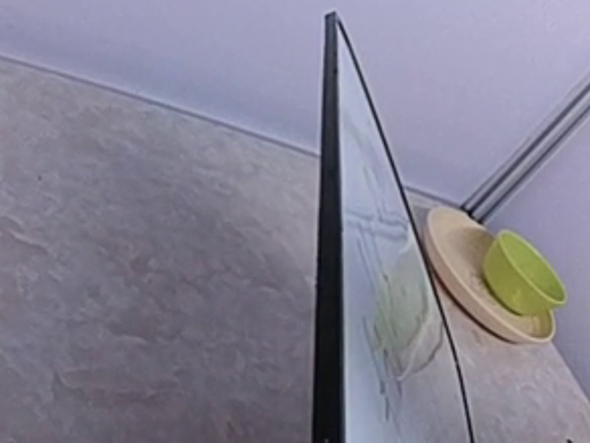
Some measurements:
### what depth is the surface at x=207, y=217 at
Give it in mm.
567

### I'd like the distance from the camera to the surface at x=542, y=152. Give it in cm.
97.2

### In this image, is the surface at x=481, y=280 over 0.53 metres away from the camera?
yes

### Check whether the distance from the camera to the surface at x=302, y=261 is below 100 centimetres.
yes

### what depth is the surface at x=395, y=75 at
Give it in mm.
800

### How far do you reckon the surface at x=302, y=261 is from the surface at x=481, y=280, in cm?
28.2

